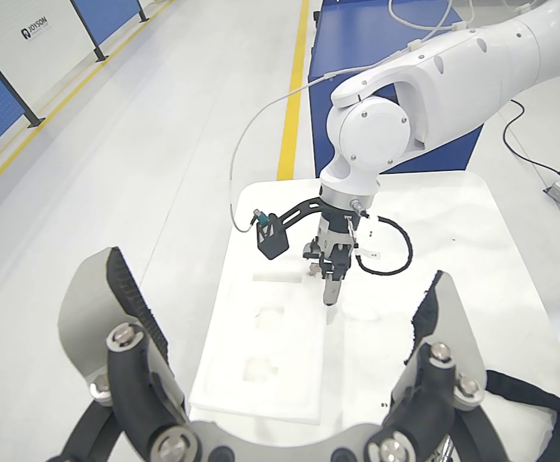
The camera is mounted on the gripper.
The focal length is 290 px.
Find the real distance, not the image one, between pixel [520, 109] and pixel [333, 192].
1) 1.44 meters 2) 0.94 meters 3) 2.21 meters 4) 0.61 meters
3) 2.21 meters
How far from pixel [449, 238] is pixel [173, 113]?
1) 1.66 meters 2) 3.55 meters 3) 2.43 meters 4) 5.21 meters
3) 2.43 meters
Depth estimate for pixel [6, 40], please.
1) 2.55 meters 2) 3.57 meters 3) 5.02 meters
1) 2.55 meters
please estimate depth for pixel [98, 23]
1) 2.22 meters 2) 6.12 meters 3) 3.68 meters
3) 3.68 meters
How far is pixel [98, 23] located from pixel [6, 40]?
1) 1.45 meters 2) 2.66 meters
1) 1.45 meters
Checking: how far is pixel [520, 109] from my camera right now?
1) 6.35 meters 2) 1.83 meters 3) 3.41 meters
2) 1.83 meters
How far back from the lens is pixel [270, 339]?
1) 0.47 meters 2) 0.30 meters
1) 0.47 meters
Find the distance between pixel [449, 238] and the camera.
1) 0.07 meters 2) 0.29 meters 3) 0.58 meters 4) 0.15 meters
3) 0.58 meters
